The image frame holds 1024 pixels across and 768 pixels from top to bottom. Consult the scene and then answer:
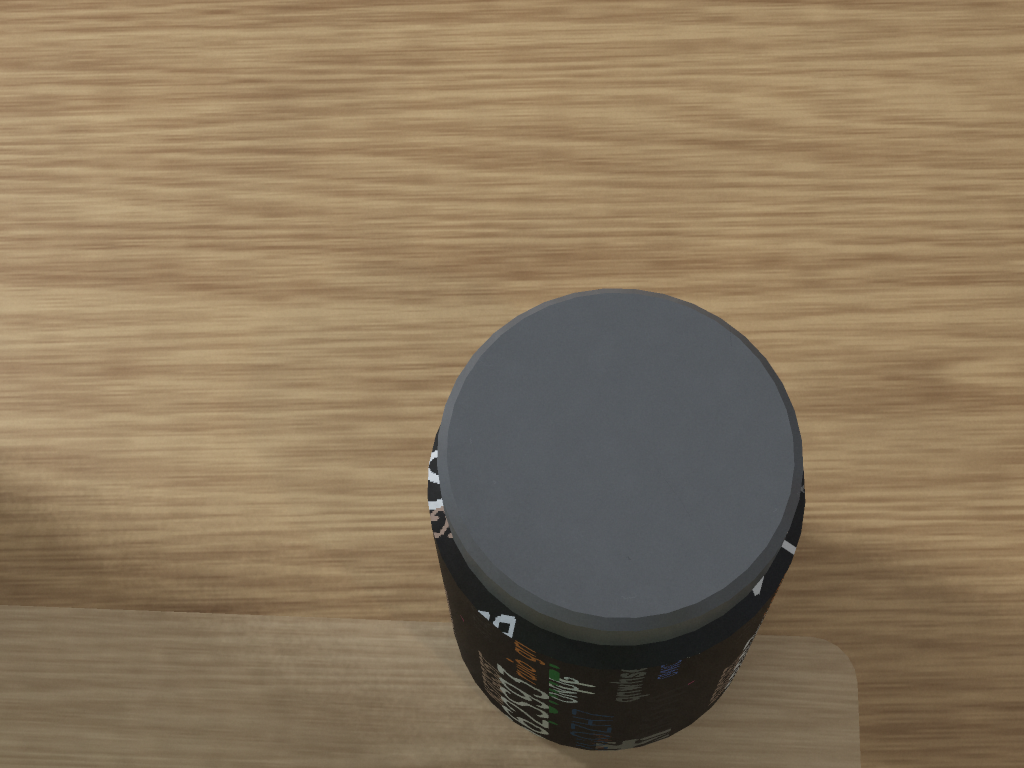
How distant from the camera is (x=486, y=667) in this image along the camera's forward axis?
35.9cm

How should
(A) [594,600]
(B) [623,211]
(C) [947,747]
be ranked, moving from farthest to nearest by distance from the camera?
1. (B) [623,211]
2. (C) [947,747]
3. (A) [594,600]

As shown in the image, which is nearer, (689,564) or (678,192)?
(689,564)

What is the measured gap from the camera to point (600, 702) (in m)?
0.338

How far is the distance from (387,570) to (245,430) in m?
0.056

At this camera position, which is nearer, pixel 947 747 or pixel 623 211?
pixel 947 747

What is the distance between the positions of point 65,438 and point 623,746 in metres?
0.170

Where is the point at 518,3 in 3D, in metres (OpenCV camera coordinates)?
(0.002, -0.115, 0.483)

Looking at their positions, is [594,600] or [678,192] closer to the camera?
[594,600]

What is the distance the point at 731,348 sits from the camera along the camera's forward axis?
314mm

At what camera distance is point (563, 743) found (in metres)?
0.388

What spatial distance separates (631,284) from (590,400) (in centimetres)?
14.0

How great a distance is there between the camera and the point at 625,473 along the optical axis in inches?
11.96

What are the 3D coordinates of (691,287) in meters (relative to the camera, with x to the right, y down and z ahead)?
(0.050, -0.027, 0.445)

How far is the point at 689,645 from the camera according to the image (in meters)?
0.309

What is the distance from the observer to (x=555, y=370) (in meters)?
0.312

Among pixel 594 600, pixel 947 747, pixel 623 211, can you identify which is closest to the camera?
pixel 594 600

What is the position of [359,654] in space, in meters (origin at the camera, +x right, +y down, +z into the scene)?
(-0.039, 0.069, 0.406)

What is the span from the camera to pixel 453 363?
437 mm

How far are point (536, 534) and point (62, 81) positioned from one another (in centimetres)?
25.3

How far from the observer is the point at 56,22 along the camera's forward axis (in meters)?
0.484

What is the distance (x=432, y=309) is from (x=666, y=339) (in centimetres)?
14.0

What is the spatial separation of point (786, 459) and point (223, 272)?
202 mm
